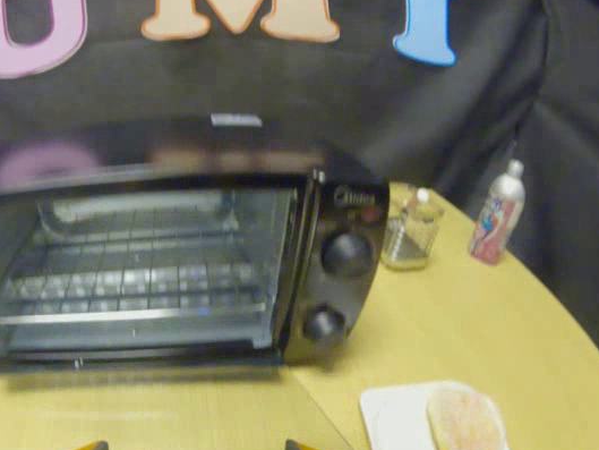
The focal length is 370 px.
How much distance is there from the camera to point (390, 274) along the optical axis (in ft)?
1.590

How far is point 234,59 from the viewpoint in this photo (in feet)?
1.981

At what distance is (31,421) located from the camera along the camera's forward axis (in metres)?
0.201

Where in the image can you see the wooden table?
[538, 339]

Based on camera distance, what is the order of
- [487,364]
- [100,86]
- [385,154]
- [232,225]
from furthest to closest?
[385,154] → [100,86] → [232,225] → [487,364]

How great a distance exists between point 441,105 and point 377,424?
2.467 feet

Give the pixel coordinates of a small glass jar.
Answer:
[411, 231]

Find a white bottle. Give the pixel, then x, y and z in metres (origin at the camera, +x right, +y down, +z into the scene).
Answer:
(498, 214), at (0.316, -0.038, 0.529)

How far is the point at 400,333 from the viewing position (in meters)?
0.374

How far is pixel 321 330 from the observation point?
0.270 metres

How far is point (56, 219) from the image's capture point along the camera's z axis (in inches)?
14.60

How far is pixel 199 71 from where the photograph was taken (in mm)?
600

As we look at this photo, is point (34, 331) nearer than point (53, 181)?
No

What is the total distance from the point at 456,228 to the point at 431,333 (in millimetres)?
349

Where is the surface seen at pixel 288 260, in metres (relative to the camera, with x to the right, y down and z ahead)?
(-0.008, 0.027, 0.250)

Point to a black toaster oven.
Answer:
(142, 248)

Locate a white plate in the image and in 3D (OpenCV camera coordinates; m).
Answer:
[396, 435], at (0.088, 0.180, 0.243)

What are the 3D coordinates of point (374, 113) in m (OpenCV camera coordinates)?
(0.163, -0.267, 0.735)

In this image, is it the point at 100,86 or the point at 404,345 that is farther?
the point at 100,86

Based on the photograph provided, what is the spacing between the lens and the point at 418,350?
0.352m

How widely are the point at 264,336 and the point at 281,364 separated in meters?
0.046

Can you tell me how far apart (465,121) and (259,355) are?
2.604 ft
